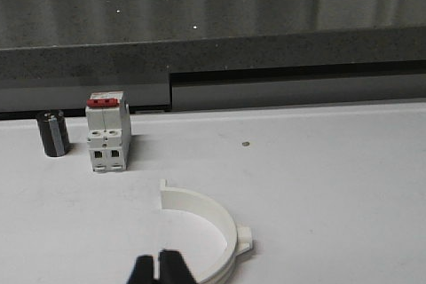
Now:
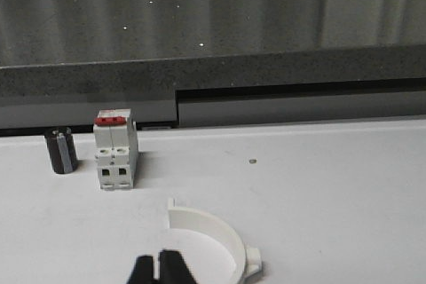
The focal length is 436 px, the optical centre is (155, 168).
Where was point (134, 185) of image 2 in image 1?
[126, 168]
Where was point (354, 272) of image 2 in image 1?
[345, 250]
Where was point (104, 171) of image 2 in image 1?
[96, 153]
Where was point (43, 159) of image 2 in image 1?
[34, 142]
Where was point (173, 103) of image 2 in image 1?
[166, 86]
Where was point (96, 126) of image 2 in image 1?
[88, 108]
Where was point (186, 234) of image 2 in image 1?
[178, 215]
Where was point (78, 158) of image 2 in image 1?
[70, 141]
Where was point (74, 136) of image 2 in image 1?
[66, 119]
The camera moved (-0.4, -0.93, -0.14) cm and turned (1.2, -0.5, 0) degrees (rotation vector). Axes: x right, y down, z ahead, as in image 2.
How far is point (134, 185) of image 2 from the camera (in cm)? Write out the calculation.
Same point in image 1: (126, 168)
Lens distortion: small
Without the rotation = (126, 168) rotated by (-1.2, 0.5, 0) degrees = (130, 177)
Parallax in y = 177 − 185 = -8 px, too small to triangulate
Depth by eye ≈ 46.7 cm
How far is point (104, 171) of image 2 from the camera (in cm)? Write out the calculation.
Same point in image 1: (96, 153)
Lens distortion: small
Without the rotation = (96, 153) rotated by (-1.2, 0.5, 0) degrees = (100, 162)
Parallax in y = 162 − 171 = -9 px, too small to triangulate
Depth by eye ≈ 45.2 cm
